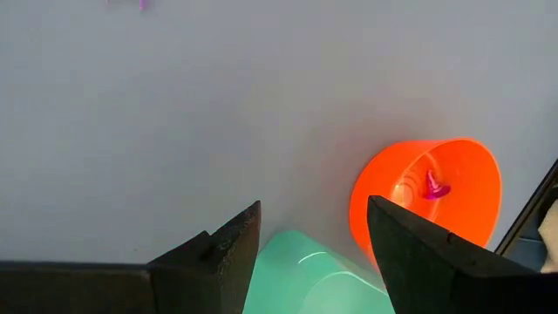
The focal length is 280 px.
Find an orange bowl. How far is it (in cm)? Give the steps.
Position in the image: (458, 158)
Edge pixels: (350, 209), (500, 185)
Size in the image = √((500 - 350)² + (209 - 185)²) = 152 px
Actual size ≈ 11.5 cm
Distance from the camera = focal length · actual size / size in the image = 280 · 11.5 / 152 = 21.2 cm
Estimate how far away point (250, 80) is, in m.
0.166
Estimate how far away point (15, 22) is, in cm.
12.3
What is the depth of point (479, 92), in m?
0.242
